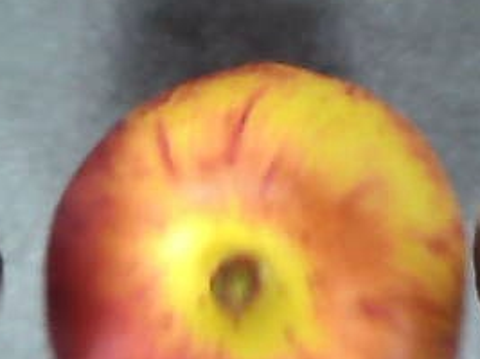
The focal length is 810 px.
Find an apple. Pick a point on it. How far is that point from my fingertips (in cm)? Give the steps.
Where the fingertips would meet: pixel (243, 243), depth ≈ 13.4 cm
Apple: pixel (256, 252), depth ≈ 12.2 cm
Ahead = object depth - fingertip depth = 12.2 - 13.4 = -1.2 cm
Right of the fingertips ≈ 0.2 cm
Down from the fingertips ≈ -0.1 cm
Total distance = sqrt(ahead^2 + right^2 + down^2) = sqrt((-1.2)^2 + 0.2^2 + (-0.1)^2) = 1.2 cm
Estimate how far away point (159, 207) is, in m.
0.12
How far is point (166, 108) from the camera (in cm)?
12.9
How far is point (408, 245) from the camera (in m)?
0.12
